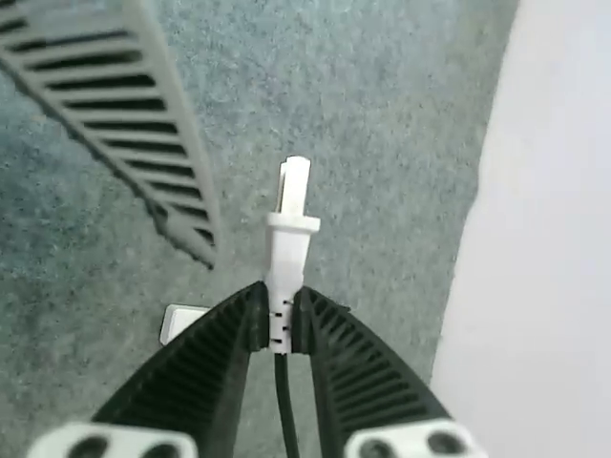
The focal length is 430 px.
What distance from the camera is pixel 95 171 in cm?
28.6

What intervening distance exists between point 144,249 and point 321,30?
0.788ft

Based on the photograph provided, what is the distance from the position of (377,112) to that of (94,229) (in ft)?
0.92

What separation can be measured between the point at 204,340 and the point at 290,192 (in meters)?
0.05

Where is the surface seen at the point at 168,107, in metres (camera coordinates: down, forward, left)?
(-0.020, 0.071, 0.024)

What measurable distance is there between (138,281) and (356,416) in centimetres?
26.4

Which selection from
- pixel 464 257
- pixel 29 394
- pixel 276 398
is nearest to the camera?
pixel 29 394

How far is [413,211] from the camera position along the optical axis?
0.48m

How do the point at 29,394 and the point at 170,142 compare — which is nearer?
the point at 170,142

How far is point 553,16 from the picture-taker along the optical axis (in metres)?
0.50

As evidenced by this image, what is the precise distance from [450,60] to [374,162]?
0.535ft

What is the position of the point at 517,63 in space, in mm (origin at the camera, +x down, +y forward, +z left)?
(-202, 525, -247)

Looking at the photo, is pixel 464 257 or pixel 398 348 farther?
pixel 464 257

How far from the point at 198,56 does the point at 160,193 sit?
0.900 ft

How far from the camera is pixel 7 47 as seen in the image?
0.199 feet

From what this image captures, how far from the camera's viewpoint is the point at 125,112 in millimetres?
70

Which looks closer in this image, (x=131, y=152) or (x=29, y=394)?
(x=131, y=152)

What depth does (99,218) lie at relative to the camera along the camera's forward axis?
0.29 m

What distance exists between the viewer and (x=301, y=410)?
1.345ft

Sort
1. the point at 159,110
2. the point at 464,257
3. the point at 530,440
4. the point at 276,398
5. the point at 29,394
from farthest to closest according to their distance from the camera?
the point at 464,257
the point at 530,440
the point at 276,398
the point at 29,394
the point at 159,110

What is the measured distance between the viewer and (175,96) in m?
0.07

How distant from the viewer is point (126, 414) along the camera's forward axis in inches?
3.03

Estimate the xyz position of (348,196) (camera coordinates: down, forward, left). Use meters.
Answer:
(-0.032, 0.421, -0.033)
